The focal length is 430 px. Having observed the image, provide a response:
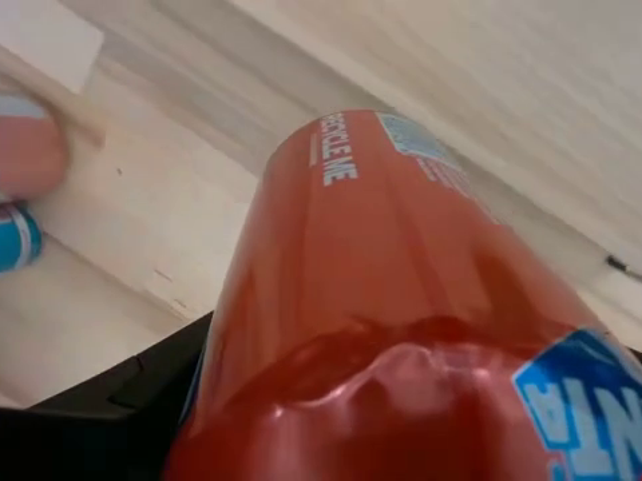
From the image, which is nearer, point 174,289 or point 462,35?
point 462,35

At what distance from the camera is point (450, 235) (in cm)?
6.8

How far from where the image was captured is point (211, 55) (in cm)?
25.6

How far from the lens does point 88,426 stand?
2.00 inches

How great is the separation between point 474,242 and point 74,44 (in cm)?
29.1

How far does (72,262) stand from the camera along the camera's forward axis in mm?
301

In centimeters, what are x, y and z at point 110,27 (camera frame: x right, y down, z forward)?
(-12.5, -12.7, 26.2)

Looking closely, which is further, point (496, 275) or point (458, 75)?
point (458, 75)

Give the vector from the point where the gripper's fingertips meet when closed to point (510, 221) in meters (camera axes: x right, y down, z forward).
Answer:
(0.096, -0.031, 0.140)

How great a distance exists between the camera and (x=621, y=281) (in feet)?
0.804

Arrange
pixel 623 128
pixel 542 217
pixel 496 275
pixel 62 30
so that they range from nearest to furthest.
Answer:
pixel 496 275 → pixel 623 128 → pixel 542 217 → pixel 62 30

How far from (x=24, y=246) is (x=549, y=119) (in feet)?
1.017

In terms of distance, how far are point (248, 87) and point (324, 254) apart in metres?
0.216

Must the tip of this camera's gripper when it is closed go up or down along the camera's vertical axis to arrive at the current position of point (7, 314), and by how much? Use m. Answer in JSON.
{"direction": "down", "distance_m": 0.034}

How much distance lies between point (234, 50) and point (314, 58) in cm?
7.1

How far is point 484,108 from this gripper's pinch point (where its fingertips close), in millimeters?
133

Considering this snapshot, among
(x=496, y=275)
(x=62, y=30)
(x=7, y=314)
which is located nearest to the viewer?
(x=496, y=275)

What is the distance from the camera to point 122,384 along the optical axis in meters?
0.066

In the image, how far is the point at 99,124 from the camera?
27.7 centimetres

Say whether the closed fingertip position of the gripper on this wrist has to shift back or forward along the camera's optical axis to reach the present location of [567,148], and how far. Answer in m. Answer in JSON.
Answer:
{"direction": "forward", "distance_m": 0.085}

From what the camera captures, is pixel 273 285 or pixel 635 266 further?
pixel 635 266

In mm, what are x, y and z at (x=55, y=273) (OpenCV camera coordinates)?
(-183, 23, 305)

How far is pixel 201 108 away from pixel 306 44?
0.089 m

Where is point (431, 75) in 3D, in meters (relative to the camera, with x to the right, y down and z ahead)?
(0.051, -0.076, 0.197)

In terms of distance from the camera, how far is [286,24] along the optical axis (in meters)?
0.204

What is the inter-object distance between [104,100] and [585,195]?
0.904ft

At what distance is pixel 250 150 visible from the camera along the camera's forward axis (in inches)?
10.41
